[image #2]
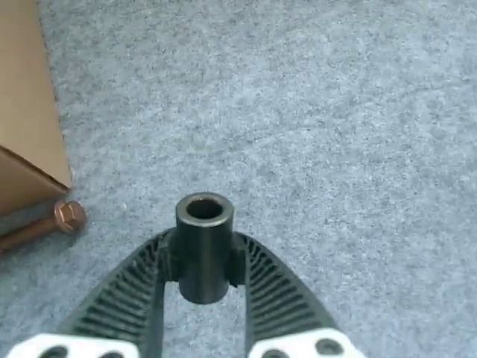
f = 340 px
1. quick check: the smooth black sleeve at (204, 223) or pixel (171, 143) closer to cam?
The smooth black sleeve at (204, 223)
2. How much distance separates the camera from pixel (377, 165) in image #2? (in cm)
19.7 centimetres
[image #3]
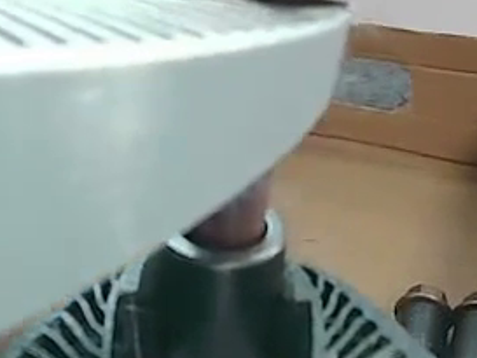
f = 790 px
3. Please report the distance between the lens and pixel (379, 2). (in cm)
46.3 centimetres
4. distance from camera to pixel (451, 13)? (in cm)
44.7 centimetres
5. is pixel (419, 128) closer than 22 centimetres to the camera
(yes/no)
No
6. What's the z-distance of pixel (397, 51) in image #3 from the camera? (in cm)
34.8 centimetres
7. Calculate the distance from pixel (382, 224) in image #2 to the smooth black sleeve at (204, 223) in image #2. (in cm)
11.9 centimetres
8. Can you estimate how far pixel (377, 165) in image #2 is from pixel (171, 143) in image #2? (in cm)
12.7 centimetres
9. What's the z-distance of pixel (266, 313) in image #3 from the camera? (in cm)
11.5 centimetres
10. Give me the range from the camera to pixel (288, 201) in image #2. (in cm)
19.4 centimetres
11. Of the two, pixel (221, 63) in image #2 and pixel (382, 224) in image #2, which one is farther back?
Pixel (221, 63) in image #2
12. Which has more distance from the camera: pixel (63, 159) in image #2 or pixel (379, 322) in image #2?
Pixel (63, 159) in image #2
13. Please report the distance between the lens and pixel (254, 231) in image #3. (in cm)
11.0 centimetres
